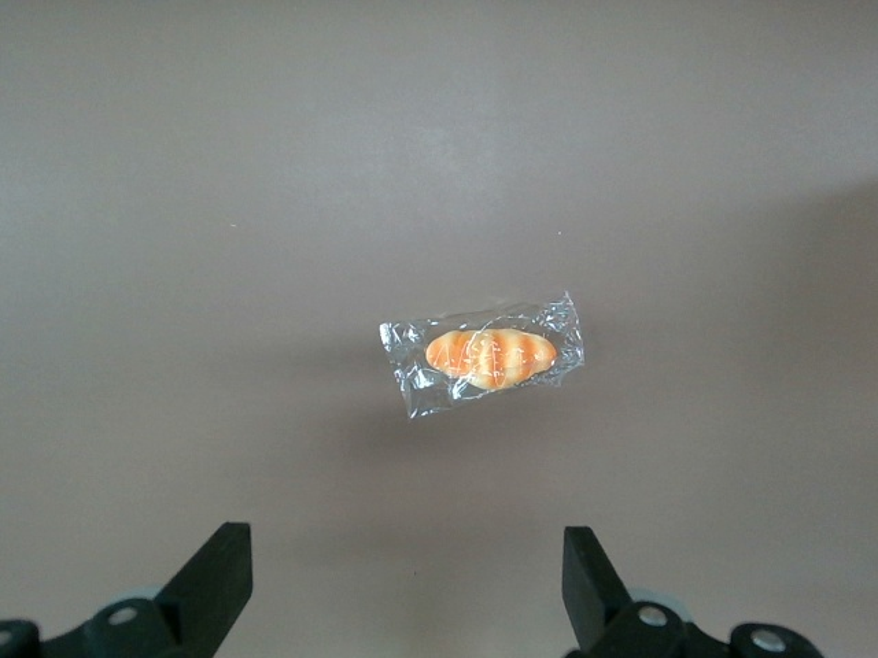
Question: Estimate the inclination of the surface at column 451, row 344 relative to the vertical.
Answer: 84 deg.

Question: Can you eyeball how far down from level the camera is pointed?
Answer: 79 deg.

